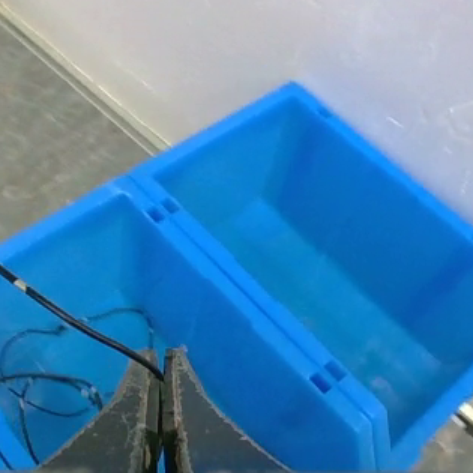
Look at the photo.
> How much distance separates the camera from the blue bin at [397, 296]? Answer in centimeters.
43.4 centimetres.
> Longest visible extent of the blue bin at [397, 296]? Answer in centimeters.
23.7 centimetres.
